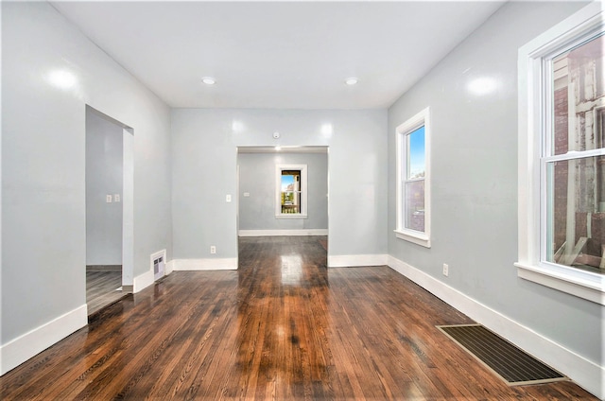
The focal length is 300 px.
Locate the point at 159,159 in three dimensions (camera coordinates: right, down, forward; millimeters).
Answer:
(-2054, -590, 4301)

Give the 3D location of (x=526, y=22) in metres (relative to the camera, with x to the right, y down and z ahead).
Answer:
(1.59, -1.26, 2.13)

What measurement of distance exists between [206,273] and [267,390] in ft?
10.1

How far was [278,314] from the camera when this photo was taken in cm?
286

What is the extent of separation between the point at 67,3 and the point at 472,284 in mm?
4016

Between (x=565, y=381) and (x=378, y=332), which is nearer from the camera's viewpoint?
(x=565, y=381)

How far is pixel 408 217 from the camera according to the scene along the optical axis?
4379mm

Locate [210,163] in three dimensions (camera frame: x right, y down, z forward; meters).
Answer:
(-1.47, -0.60, 4.79)

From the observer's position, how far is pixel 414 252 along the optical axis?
396cm

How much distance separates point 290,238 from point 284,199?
4.90 feet

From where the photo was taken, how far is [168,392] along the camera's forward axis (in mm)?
1690

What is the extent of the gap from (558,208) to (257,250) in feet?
18.2

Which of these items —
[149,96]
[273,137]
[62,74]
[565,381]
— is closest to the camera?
[565,381]

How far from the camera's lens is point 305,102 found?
4.51 metres

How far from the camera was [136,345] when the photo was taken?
2256 mm

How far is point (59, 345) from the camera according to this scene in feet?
7.34

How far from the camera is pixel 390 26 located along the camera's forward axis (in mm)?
2551

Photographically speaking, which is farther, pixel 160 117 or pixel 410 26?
pixel 160 117

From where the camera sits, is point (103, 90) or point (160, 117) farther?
point (160, 117)

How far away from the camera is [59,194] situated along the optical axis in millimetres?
2340

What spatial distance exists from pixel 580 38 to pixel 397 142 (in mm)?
2730

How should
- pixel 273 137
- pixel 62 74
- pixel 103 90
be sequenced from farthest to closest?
1. pixel 273 137
2. pixel 103 90
3. pixel 62 74

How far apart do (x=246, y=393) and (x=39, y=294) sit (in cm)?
169
